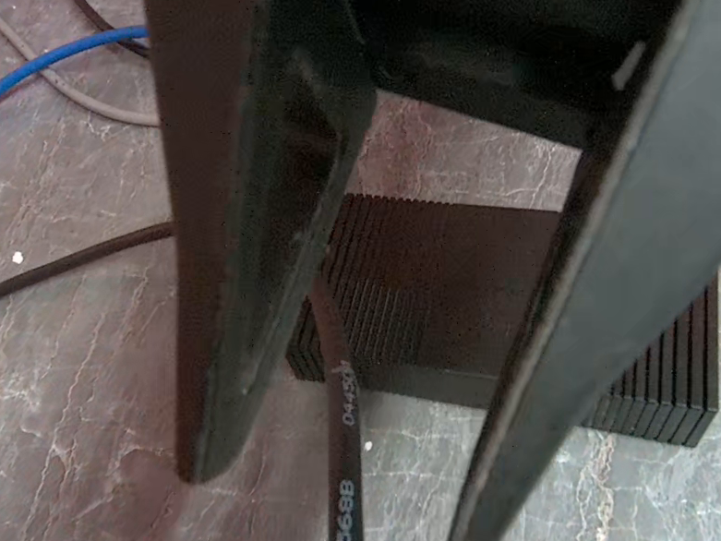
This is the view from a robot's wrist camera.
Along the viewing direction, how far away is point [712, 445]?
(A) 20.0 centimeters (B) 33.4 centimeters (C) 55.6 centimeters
A
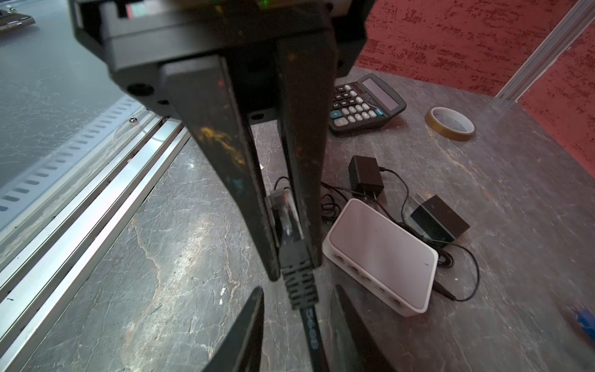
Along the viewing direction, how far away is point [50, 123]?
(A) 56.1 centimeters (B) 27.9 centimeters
B
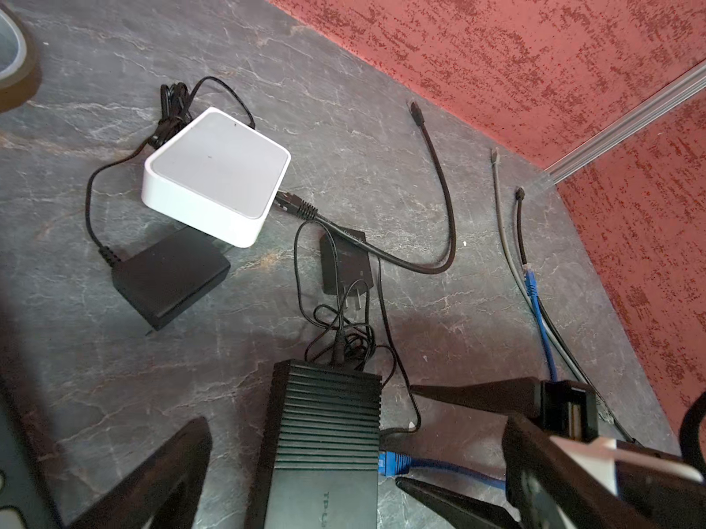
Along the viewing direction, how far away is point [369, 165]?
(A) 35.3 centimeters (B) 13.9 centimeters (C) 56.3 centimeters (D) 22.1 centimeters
A
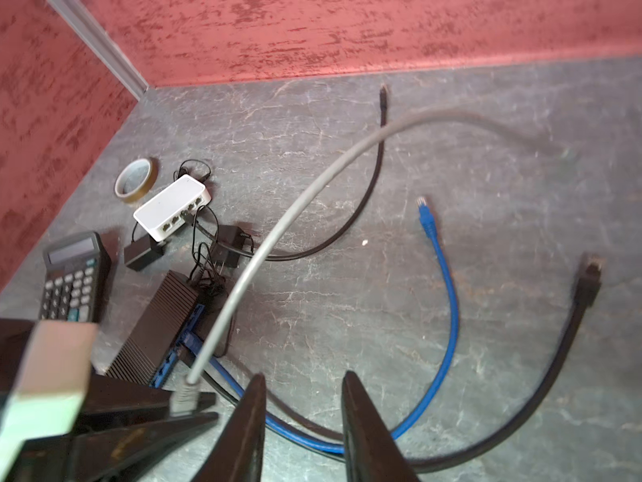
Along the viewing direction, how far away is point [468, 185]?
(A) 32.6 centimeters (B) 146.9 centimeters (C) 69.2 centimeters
A
